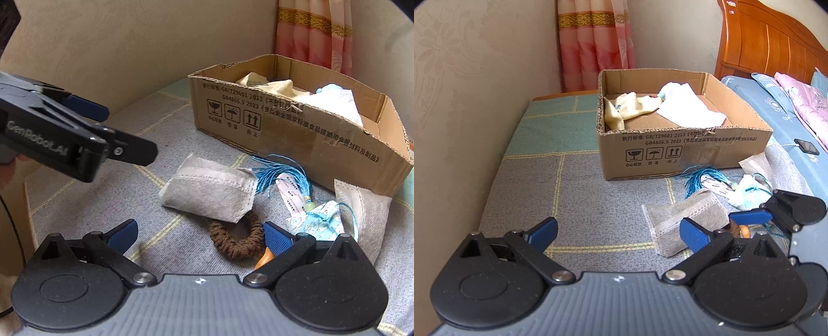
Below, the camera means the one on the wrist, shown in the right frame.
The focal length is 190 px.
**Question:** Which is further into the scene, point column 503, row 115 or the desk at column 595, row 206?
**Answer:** point column 503, row 115

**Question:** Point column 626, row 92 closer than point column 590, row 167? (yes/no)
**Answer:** no

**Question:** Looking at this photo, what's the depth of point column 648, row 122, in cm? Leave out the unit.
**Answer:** 31.2

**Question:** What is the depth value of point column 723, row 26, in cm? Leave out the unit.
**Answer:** 78.3

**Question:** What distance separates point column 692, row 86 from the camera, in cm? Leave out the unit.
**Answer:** 40.2

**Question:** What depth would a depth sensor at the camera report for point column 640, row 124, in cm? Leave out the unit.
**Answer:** 30.7

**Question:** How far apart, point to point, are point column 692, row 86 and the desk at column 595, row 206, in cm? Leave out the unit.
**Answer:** 36.3

